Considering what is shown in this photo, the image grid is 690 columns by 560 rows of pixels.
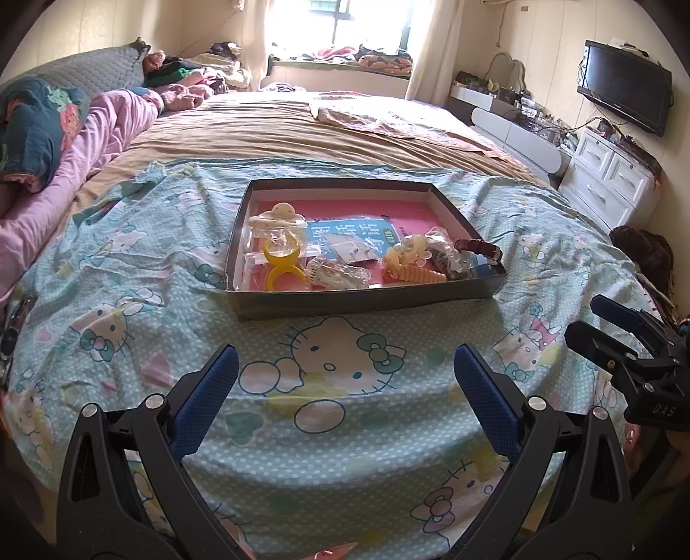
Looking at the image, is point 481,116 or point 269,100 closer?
point 269,100

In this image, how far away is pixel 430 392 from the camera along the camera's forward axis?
0.632 ft

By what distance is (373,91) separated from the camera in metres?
2.309

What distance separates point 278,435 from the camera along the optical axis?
160 mm

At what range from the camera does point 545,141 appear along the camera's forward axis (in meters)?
1.219

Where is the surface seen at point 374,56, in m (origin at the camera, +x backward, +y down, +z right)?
(-2.060, -2.276, 0.316)

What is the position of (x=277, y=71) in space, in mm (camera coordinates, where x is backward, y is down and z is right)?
(-2075, -2096, -693)

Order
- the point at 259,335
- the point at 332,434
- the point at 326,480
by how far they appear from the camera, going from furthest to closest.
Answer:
the point at 259,335, the point at 332,434, the point at 326,480

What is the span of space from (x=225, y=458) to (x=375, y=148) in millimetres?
691

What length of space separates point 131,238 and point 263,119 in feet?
2.349

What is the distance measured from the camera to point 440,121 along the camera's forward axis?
111.7 centimetres

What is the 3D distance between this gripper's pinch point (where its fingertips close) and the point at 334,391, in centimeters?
8.4

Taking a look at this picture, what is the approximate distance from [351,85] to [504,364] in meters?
2.911

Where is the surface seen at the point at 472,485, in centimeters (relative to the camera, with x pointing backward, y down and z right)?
(-14.1, 16.5, 10.1)

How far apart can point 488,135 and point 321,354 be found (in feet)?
7.660

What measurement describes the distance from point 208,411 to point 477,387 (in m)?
0.098

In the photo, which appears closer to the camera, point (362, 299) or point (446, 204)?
point (362, 299)

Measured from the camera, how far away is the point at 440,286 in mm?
250

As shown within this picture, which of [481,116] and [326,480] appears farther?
[481,116]

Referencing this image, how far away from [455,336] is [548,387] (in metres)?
0.121

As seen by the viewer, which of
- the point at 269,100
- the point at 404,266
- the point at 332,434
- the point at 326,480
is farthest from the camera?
the point at 269,100

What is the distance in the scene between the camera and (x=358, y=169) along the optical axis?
1.699 feet

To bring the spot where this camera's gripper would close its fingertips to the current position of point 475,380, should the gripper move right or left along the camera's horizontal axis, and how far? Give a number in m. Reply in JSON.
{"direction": "right", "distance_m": 0.050}

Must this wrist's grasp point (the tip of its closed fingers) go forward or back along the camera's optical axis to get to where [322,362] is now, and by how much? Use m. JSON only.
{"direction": "forward", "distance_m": 0.082}

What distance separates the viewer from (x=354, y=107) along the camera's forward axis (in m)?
1.060

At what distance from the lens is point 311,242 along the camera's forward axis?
1.058 ft

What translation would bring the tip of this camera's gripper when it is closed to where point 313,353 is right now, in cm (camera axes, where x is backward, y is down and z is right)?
(-8.8, 3.2, -2.6)
